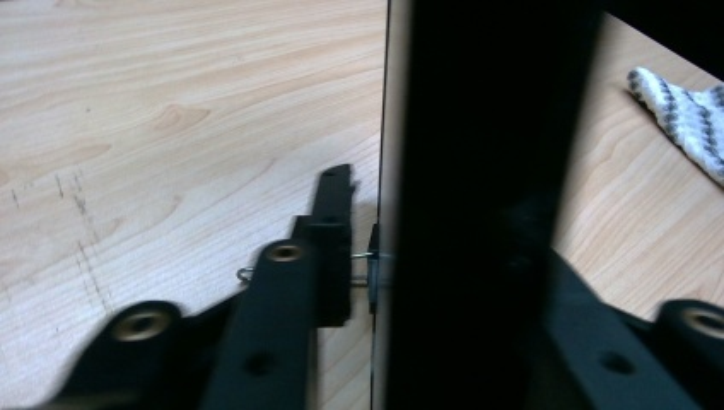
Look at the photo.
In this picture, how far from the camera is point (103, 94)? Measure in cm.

25.7 cm

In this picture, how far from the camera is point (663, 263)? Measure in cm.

26.0 cm

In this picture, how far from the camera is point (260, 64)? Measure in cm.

30.7 cm

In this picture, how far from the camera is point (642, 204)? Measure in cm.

29.1 cm

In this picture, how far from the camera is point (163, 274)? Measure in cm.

19.3 cm

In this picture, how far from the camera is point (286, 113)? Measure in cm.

27.8 cm

